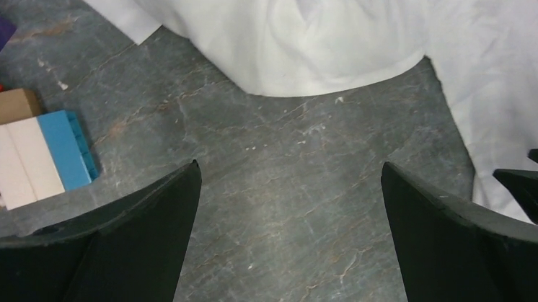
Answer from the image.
Input: Where does the point near 301,21 sit laterally compared with the fingertips?
Output: right by 1.1 cm
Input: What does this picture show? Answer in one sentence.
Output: A gripper's two dark fingers reach over a grey, stone-like surface with a white cloth along the top and right and some colored blocks or boxes at the left edge.
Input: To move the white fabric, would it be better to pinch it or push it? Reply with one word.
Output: Pinch
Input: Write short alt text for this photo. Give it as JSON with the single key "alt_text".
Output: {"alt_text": "View from a gripper over a grey marbled surface, with white cloth and a few blocky items near the edges"}
Input: From this vantage point, how far off is the point near 301,21?
Output: ~34.1 cm
